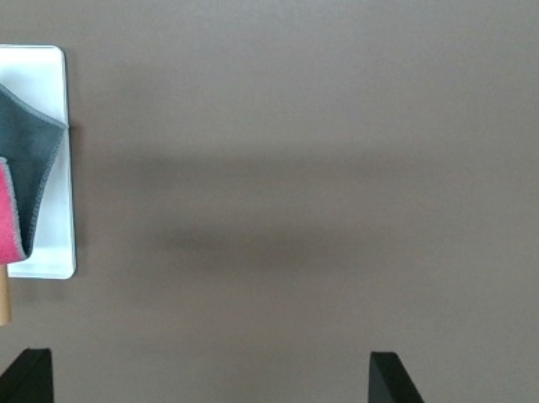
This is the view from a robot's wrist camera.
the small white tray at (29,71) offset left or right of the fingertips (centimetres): 20.3 left
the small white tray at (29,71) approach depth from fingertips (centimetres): 36.8
